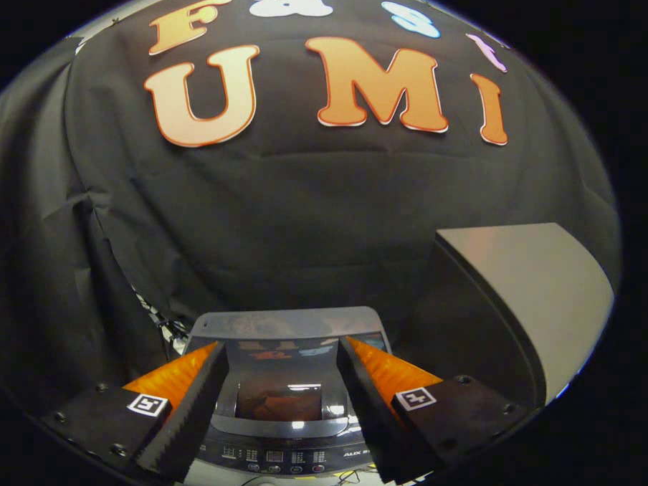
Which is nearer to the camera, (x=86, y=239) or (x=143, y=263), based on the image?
(x=86, y=239)

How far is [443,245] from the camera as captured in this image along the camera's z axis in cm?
31.4

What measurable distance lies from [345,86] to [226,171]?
390mm

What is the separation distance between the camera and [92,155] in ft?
1.229

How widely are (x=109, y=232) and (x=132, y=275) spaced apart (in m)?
0.198

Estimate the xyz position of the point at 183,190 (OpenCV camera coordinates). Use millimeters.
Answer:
(-378, -173, 547)

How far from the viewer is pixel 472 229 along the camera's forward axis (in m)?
0.332

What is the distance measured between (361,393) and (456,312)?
0.242 m

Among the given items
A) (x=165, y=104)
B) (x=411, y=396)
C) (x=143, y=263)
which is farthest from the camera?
(x=143, y=263)

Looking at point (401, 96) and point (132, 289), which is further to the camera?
point (132, 289)

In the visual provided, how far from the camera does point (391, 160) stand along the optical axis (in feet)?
1.802

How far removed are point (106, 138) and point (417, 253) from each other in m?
1.023

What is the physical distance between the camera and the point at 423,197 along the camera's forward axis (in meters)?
0.603

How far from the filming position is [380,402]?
76mm

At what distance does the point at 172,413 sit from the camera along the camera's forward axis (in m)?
0.054

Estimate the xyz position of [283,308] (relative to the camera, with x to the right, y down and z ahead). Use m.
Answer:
(-0.136, 0.263, 0.783)

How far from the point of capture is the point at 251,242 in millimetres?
640

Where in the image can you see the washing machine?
(284,408)
